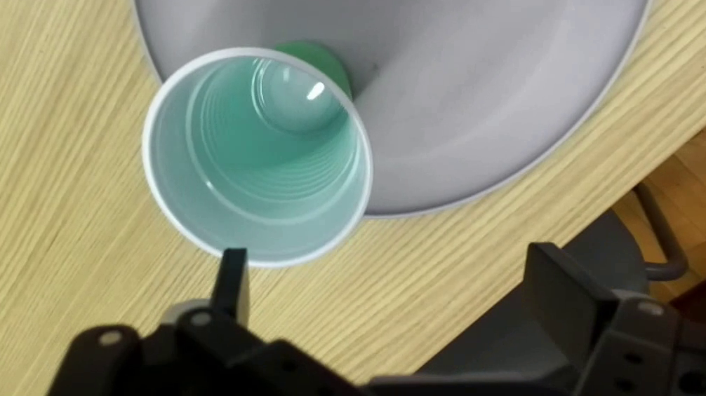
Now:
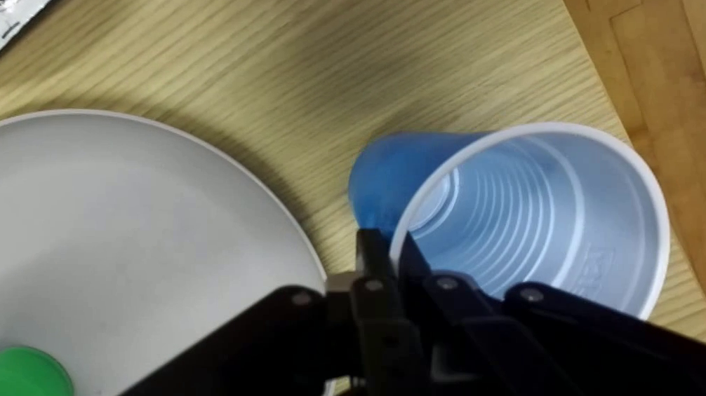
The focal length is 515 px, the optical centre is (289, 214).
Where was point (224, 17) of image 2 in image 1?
out of view
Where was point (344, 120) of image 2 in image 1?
out of view
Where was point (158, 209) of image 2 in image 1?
out of view
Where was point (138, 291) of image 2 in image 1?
out of view
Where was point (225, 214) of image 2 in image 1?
out of view
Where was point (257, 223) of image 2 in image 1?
out of view
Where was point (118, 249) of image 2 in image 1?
out of view
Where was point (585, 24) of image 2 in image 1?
out of view
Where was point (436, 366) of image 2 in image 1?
on the gripper
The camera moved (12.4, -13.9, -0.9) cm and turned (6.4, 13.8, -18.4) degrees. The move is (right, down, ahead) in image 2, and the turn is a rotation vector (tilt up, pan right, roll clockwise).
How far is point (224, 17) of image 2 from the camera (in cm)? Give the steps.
In image 1: out of view, so can't triangulate
Estimated depth ≈ 25.3 cm
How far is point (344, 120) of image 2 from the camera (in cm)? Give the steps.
In image 1: out of view, so can't triangulate
Estimated depth ≈ 26.2 cm
